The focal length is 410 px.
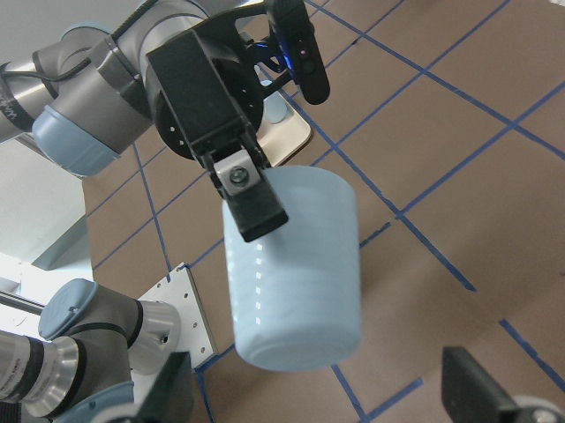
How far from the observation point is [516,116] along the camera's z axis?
69.4cm

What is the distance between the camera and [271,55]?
307mm

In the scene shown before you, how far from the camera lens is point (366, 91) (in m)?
0.916

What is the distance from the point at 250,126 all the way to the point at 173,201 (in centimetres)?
94.7

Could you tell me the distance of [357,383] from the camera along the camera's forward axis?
624 millimetres

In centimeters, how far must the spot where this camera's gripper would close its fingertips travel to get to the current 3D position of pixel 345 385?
52.3

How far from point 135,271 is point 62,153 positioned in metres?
0.723

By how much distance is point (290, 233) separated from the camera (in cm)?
19.9

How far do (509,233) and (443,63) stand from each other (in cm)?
40.6

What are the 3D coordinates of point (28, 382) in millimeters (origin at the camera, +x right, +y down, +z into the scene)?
(-350, 234, 559)

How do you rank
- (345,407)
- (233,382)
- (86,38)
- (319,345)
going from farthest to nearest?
(233,382)
(345,407)
(86,38)
(319,345)

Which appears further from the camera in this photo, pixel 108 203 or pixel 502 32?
pixel 108 203

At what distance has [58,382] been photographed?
1.918 ft

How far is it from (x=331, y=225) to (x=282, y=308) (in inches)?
1.88

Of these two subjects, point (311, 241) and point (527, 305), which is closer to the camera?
point (311, 241)

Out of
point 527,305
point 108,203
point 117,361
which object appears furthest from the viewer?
point 108,203

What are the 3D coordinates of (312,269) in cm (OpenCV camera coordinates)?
(1.3, 2.7, 19.5)

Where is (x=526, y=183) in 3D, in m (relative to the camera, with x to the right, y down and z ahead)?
(0.373, -0.043, 0.631)

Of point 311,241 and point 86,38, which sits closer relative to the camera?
point 311,241

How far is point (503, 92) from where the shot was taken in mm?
729

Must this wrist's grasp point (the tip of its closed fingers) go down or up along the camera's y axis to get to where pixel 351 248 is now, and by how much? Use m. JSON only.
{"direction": "up", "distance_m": 0.039}

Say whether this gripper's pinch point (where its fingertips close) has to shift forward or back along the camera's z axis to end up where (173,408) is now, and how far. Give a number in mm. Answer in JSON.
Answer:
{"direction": "back", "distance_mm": 38}

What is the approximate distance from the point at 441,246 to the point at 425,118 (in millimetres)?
274

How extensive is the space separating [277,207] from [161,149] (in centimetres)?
117.5

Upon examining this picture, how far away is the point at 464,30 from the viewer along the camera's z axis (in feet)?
2.780

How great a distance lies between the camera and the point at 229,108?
7.52 inches

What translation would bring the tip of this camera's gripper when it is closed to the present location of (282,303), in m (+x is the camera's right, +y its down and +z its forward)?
(-0.012, -0.015, 0.031)
